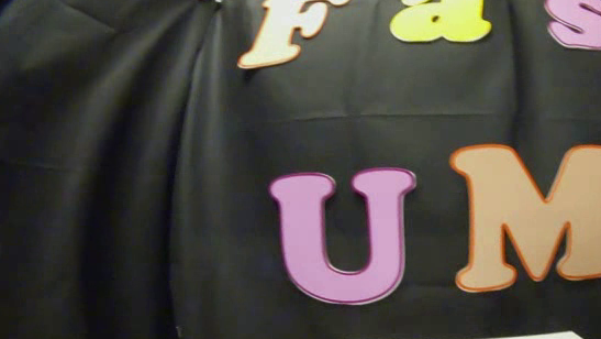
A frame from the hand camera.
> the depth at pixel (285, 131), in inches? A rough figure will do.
Around 31 inches.
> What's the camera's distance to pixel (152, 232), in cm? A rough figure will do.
Around 77 centimetres.
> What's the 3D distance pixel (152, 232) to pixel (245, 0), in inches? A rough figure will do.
Around 30 inches.
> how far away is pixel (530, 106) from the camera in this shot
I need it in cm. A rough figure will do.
Around 59 centimetres.
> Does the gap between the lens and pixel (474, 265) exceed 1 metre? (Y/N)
N.
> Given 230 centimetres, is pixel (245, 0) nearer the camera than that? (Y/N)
Y.
